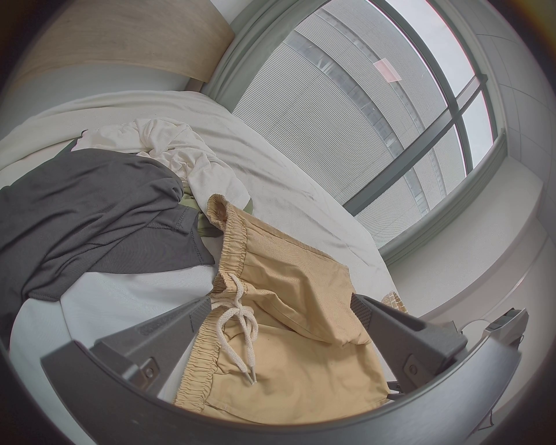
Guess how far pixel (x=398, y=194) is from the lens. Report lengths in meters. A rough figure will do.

1.21 m.

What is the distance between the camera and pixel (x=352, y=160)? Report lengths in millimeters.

1158 mm.

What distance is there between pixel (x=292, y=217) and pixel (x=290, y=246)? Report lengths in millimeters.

129 mm.

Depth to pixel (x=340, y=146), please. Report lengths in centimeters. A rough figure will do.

108 cm.

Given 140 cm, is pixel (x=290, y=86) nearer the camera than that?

Yes.

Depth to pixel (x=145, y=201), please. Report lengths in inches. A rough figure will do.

5 in.

